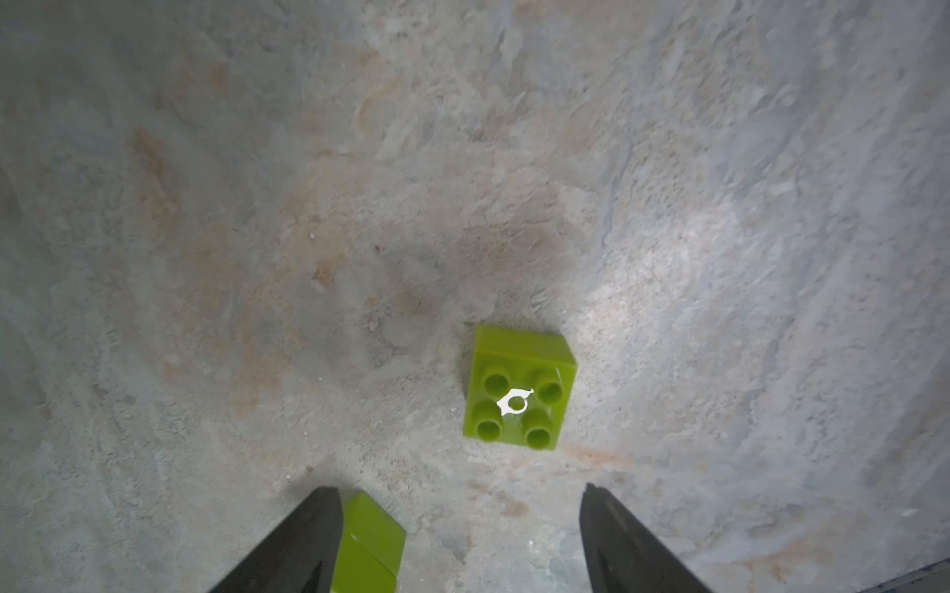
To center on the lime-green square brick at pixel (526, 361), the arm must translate right.
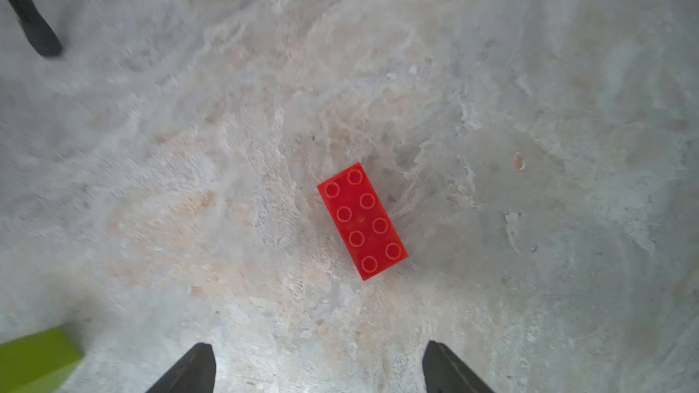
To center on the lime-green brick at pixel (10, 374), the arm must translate left.
